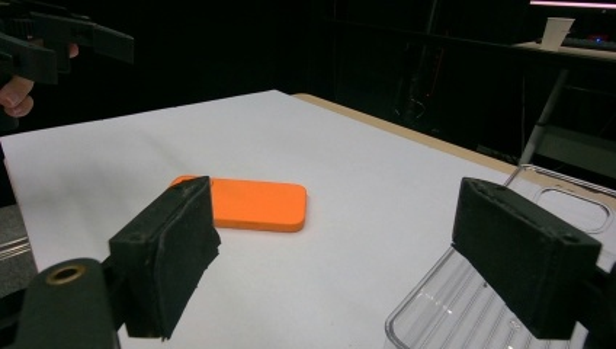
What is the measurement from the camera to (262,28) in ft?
4.703

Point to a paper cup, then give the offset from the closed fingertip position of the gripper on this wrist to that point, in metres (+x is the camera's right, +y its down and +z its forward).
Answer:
[560,29], offset (0.840, -0.491, 0.941)

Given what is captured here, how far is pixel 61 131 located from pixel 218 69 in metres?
0.932

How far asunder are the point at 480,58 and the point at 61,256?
1.833 metres

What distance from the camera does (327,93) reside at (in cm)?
179.4

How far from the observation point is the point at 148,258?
0.061 m

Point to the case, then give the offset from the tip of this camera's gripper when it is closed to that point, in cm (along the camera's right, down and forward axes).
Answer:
[250,204], offset (-6.7, 2.5, 21.3)

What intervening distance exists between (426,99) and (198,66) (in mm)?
1471

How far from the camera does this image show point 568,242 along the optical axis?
6.1 cm

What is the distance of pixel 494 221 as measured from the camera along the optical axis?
7.8cm

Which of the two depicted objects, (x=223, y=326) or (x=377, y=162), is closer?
(x=223, y=326)

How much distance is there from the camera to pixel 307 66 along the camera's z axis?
1668 mm

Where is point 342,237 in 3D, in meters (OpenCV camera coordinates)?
(0.034, 0.062, 0.307)

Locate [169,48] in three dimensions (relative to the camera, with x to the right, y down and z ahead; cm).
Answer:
(-49.9, -45.2, 113.5)

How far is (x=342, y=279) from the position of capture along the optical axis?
261mm

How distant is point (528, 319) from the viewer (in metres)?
0.068

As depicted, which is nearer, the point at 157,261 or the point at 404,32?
the point at 157,261

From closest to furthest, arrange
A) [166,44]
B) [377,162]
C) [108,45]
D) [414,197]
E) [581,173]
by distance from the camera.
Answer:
[108,45] < [414,197] < [377,162] < [166,44] < [581,173]

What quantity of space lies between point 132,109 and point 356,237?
42.58 inches
